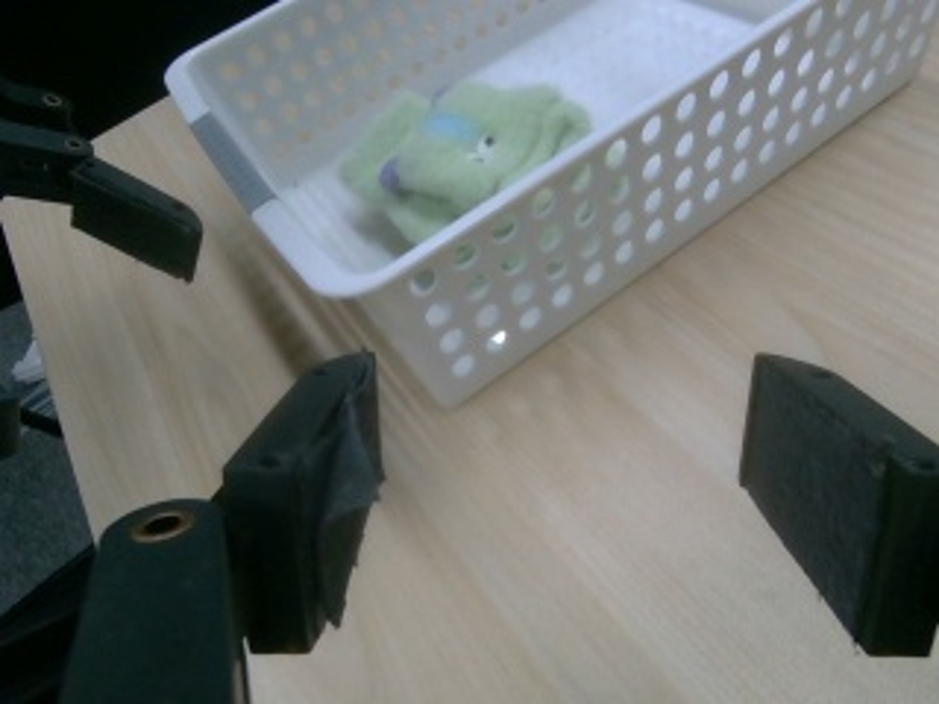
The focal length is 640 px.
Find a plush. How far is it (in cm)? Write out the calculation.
Location: (456, 142)
Edges: (365, 198), (537, 85)
Size in the image = sqrt((537 - 365)^2 + (198 - 85)^2) = 206 px
True size: about 9.0 cm
Depth = focal length * true size / size in the image = 640 * 9.0 / 206 = 28.0 cm
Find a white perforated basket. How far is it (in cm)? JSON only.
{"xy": [717, 83], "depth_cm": 20.9}
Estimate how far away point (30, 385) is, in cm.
123.7
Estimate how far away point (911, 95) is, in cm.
28.4
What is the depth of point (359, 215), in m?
0.327
